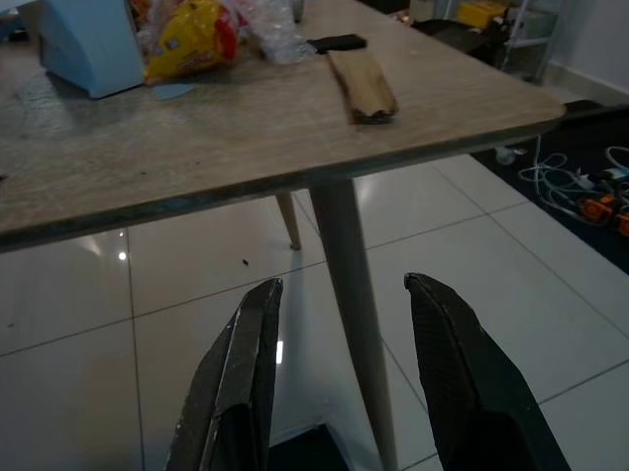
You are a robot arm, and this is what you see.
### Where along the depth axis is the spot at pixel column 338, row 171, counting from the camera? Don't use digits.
twenty-six centimetres

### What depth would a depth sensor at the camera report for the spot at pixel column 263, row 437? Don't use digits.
seven centimetres

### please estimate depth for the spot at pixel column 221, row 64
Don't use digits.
thirty-eight centimetres

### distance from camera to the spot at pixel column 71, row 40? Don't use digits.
twenty-nine centimetres

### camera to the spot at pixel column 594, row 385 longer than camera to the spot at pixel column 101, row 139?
yes

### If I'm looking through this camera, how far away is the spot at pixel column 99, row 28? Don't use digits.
twenty-nine centimetres

